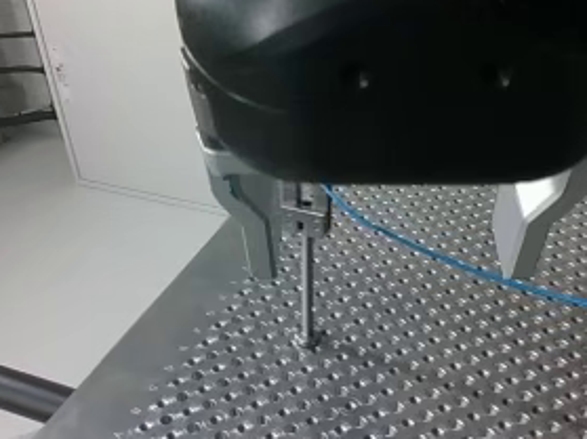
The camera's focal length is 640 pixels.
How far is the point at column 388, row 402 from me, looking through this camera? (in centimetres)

The scene depth at the point at column 388, row 402 is 42.8 centimeters.

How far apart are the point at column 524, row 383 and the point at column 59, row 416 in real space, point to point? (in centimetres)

As the crow flies, the point at column 524, row 383 to the point at column 59, row 416 is 31.5 centimeters.

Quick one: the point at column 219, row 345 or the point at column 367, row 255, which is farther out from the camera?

In terms of distance to the camera, between the point at column 367, row 255 and the point at column 219, row 345 the larger belongs to the point at column 367, row 255.

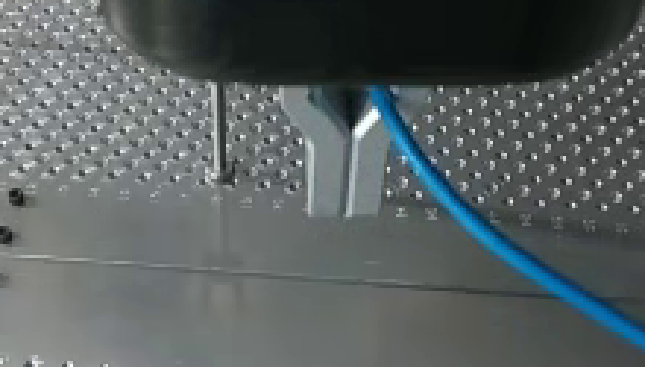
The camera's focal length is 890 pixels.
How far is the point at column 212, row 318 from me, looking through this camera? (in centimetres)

The scene depth at the point at column 212, row 318 is 52.1 centimeters.

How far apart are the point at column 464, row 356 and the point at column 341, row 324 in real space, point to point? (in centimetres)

As the crow flies, the point at column 464, row 356 to the point at column 341, row 324 is 7.2 centimeters.

